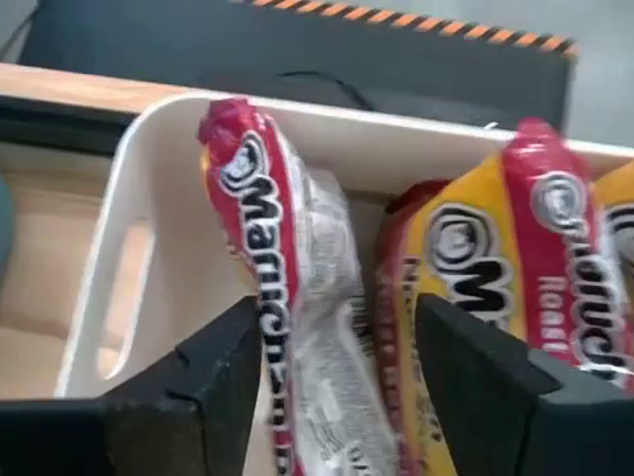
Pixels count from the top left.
How far must the fingertips go to be at the maroon-white noodle packet at 288,304 in m? Leave out the unit.
0.019
